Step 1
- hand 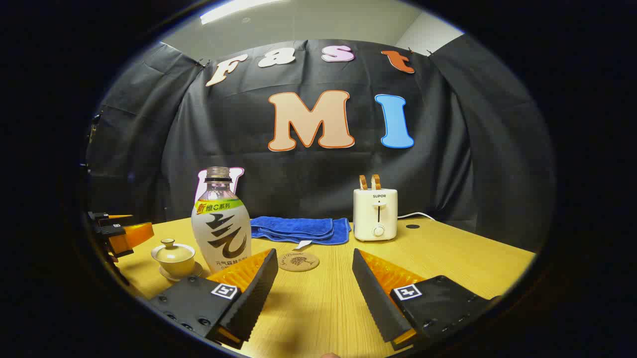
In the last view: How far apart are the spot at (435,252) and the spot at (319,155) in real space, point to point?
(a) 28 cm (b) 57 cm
b

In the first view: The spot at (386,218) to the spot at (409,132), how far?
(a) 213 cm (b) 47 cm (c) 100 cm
b

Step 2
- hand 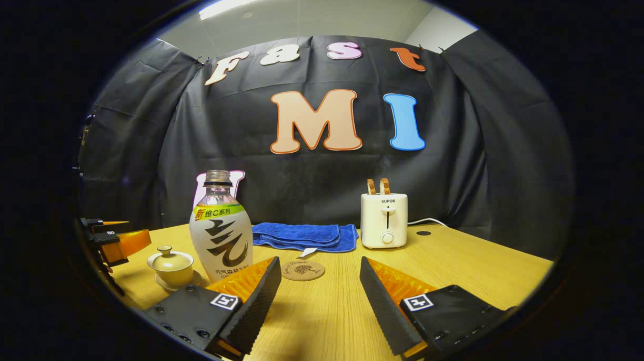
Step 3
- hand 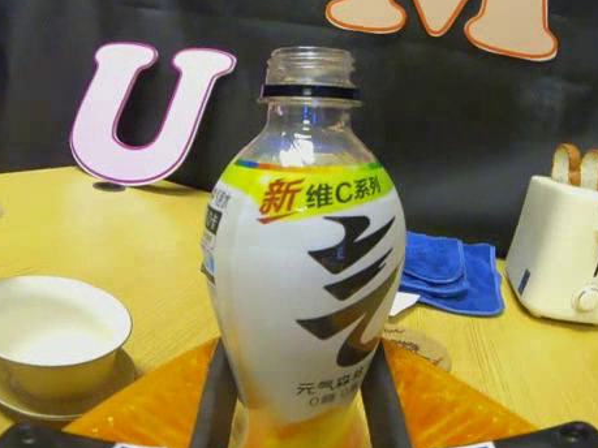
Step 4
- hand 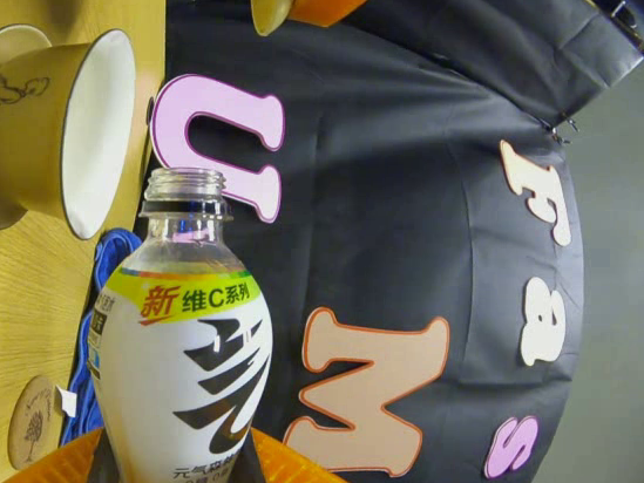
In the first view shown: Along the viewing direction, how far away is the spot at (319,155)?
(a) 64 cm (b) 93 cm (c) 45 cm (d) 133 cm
a

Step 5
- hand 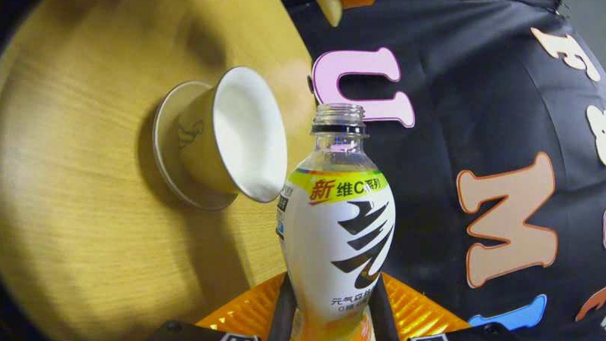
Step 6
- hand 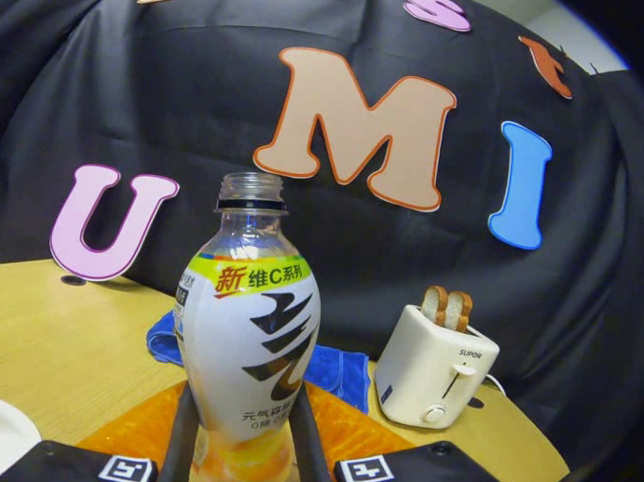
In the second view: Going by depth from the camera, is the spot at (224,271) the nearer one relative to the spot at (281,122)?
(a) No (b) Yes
b

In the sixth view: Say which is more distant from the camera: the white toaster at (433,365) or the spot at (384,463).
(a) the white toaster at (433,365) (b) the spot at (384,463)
a

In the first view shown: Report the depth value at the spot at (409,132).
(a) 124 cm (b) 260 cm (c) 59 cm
c

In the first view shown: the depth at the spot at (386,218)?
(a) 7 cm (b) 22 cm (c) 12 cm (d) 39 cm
d

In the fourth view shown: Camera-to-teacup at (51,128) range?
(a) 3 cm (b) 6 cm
b

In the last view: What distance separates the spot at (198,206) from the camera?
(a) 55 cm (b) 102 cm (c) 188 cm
a

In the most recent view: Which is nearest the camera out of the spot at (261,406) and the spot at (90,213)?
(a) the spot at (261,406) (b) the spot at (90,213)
a

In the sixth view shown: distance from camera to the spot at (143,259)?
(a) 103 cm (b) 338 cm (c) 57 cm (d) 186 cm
c

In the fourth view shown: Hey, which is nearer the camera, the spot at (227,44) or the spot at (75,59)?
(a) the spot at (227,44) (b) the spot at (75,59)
b

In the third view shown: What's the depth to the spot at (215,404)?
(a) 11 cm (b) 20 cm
a

